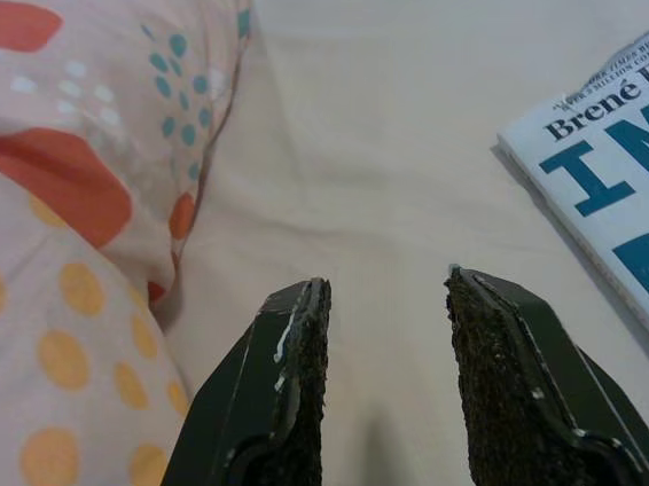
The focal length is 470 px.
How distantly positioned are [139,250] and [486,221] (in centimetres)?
16.5

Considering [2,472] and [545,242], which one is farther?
[545,242]

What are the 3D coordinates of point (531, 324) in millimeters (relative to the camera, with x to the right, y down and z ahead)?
(33, 13, 71)

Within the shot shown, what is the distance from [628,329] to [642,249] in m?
0.034

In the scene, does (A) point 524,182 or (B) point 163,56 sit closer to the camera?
(A) point 524,182

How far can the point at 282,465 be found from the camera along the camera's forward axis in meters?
0.063

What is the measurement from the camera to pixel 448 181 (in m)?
0.247

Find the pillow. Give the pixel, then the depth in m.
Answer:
[78,142], 0.185 m

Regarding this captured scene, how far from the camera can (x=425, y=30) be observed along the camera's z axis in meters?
0.356

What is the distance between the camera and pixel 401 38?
361mm

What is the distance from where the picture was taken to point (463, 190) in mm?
238

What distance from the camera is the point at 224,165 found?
0.343 metres

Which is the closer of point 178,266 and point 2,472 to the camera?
point 2,472

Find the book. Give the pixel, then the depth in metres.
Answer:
(627, 200), 0.191 metres

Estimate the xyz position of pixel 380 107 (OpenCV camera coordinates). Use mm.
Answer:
(38, -92, 314)

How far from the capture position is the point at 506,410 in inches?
2.84

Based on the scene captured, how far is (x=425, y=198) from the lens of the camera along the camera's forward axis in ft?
0.807

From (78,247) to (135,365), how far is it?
0.149 feet

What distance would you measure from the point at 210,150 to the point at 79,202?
0.614ft
